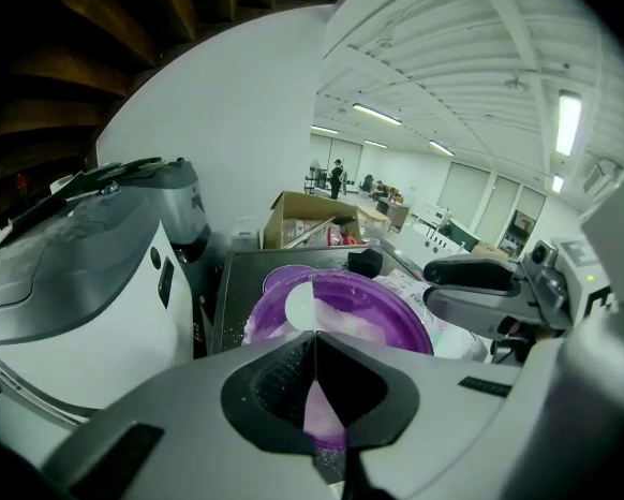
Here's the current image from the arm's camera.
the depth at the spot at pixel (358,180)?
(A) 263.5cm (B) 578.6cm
(B) 578.6cm
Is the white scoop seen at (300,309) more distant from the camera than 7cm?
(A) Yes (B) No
(A) Yes
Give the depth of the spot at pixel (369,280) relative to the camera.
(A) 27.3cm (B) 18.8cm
(B) 18.8cm
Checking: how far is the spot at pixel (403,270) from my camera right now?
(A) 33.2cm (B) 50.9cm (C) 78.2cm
(B) 50.9cm
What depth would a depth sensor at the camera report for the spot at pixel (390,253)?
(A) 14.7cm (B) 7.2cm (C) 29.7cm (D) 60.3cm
(D) 60.3cm
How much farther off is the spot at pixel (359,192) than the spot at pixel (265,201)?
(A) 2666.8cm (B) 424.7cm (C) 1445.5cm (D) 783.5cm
(B) 424.7cm
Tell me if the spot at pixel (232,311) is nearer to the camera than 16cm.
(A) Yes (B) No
(B) No
